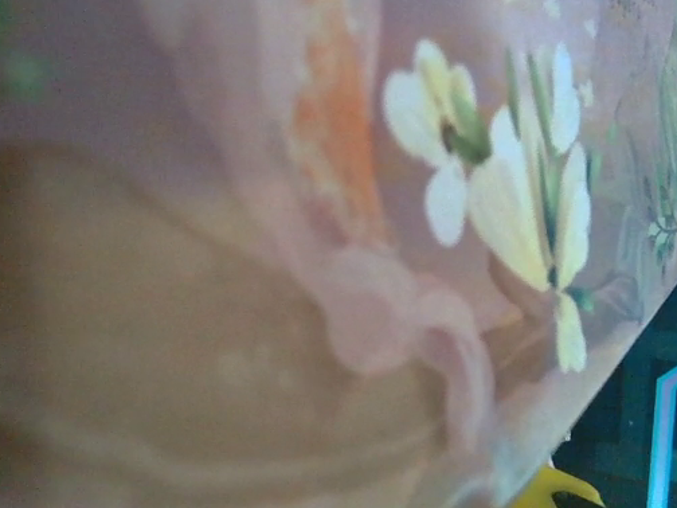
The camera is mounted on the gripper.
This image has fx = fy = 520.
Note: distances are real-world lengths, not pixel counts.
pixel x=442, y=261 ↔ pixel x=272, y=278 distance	2.2 cm.
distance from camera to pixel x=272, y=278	4.7 cm.
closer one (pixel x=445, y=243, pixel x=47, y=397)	Pixel x=47, y=397.
